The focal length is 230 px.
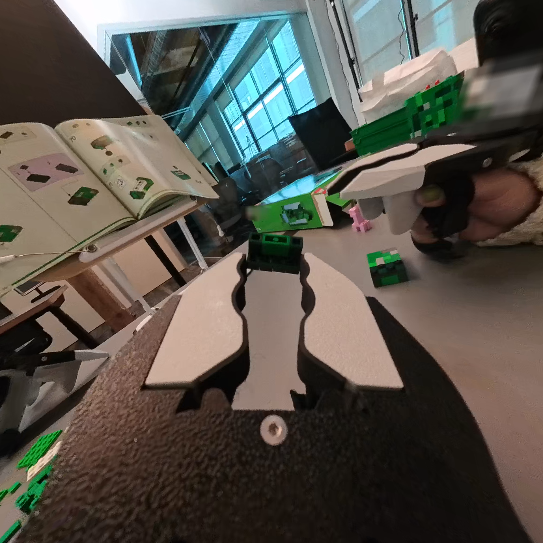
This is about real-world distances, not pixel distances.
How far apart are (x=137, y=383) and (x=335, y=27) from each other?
16.608 feet

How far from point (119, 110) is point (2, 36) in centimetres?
15.4

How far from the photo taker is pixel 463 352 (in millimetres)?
150

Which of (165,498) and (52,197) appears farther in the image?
(52,197)

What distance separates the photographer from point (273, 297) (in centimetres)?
32.3

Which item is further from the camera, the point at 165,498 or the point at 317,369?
the point at 317,369

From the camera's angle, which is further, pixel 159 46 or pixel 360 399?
pixel 159 46

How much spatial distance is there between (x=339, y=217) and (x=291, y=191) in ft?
0.52

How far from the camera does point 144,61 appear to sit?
11.070 feet

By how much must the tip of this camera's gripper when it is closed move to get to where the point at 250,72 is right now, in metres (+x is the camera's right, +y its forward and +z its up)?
(-0.439, 4.656, 4.188)

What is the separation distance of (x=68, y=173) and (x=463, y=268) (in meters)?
0.49

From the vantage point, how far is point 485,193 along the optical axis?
179 millimetres

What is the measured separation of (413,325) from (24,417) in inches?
21.62

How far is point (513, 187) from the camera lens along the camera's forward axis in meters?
0.18

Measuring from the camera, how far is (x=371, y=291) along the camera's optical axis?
0.793ft

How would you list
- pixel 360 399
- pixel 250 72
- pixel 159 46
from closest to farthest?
pixel 360 399, pixel 159 46, pixel 250 72

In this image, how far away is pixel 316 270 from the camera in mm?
110

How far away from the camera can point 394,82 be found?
1.599ft

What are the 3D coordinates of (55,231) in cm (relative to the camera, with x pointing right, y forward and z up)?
(-27.9, 29.5, 5.2)

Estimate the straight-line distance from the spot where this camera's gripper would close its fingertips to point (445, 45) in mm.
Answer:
4492

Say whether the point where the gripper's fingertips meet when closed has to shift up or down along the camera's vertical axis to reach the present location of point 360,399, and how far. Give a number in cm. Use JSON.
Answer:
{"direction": "down", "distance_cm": 4.4}

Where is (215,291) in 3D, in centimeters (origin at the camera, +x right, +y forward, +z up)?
(-2.4, 9.6, -0.8)

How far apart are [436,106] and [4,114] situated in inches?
23.63

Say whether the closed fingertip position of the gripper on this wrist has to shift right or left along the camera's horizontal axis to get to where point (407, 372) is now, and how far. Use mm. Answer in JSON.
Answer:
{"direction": "right", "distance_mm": 38}

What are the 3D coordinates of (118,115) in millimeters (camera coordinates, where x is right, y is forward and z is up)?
(-274, 410, 281)

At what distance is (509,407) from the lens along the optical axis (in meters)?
0.12

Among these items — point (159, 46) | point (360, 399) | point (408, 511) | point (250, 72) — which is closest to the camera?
point (408, 511)
